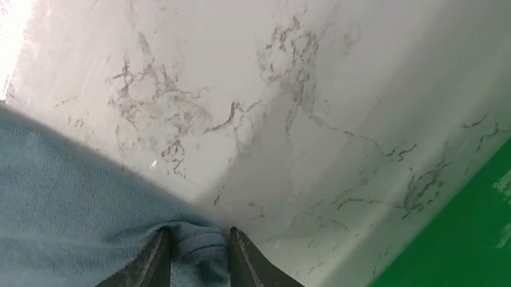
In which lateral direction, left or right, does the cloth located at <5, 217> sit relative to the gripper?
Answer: left
